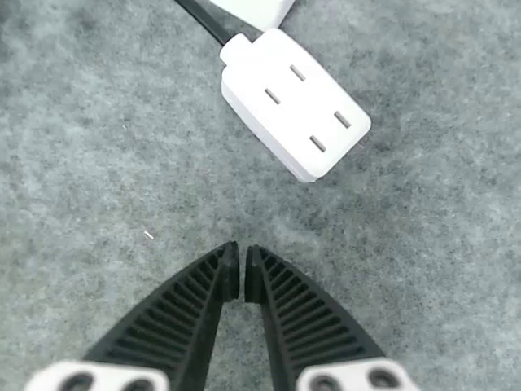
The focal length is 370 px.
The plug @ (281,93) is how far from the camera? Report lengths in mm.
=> Close to 126 mm.
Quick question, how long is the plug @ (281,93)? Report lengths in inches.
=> Around 2.3 in long.
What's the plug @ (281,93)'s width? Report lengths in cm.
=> That'd be about 3.3 cm.
